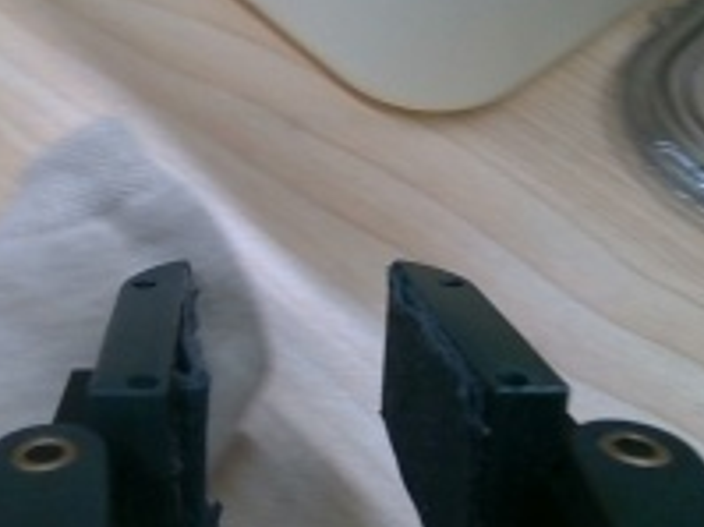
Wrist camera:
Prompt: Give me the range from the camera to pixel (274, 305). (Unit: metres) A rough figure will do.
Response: 0.14

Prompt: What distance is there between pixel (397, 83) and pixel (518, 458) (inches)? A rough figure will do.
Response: 4

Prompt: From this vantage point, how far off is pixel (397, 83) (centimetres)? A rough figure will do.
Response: 16

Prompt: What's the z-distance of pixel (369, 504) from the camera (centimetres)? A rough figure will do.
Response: 12

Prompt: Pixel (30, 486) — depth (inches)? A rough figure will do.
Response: 2

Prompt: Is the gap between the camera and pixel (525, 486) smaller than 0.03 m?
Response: No

